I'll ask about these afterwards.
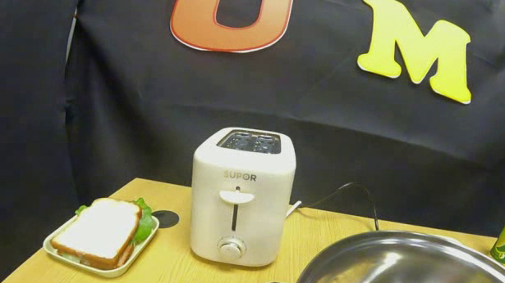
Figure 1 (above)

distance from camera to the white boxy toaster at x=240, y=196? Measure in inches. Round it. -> about 10 inches
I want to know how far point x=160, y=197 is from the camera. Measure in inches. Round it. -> about 19 inches
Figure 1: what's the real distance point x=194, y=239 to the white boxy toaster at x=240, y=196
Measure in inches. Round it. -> about 4 inches
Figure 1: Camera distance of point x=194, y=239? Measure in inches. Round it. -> about 11 inches
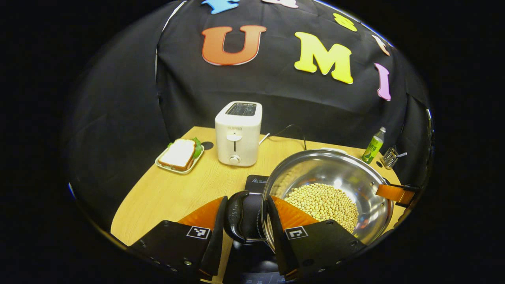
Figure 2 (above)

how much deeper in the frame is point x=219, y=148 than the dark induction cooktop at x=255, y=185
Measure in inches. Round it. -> about 3 inches
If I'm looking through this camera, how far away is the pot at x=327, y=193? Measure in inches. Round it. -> about 8 inches
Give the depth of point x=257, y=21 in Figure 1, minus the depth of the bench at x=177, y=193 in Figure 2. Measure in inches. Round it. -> 12 inches
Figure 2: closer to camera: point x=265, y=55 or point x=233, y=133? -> point x=233, y=133
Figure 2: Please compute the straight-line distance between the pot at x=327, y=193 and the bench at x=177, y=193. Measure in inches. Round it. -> about 13 inches
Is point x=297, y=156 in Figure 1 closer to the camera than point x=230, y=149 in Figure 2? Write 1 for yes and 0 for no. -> 0
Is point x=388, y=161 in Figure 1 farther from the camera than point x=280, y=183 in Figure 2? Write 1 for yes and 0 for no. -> 1
